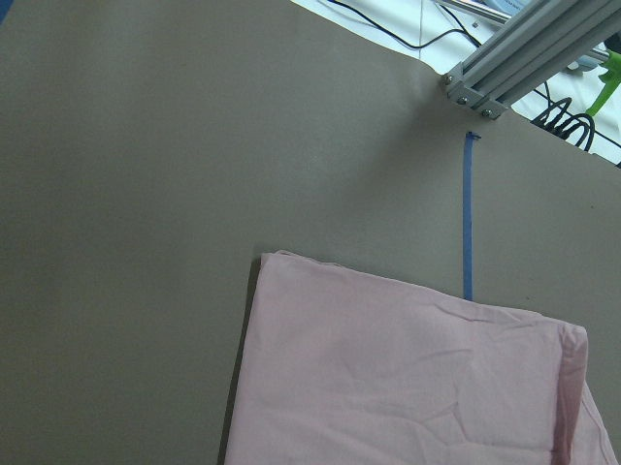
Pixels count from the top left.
1. Give the depth of the aluminium post at pixel x=523, y=47 relative to the camera.
The camera's distance to the aluminium post at pixel x=523, y=47 comes out to 39.1 cm.
2. Please identify which of the spot at pixel x=260, y=178 and the spot at pixel x=604, y=436 is nearest the camera.
For the spot at pixel x=260, y=178 versus the spot at pixel x=604, y=436, closer to the camera is the spot at pixel x=260, y=178.
3. I'd like to know the distance between the aluminium post at pixel x=523, y=47 and the spot at pixel x=100, y=214.
The distance of the aluminium post at pixel x=523, y=47 from the spot at pixel x=100, y=214 is about 36.7 cm.
4. Find the depth of the spot at pixel x=347, y=177.
The spot at pixel x=347, y=177 appears at a camera distance of 37.8 cm.
5. Find the depth of the spot at pixel x=524, y=69.
In this image, the depth of the spot at pixel x=524, y=69 is roughly 41.0 cm.
6. Report the depth value at the spot at pixel x=100, y=214.
By my estimate, the spot at pixel x=100, y=214 is 28.5 cm from the camera.
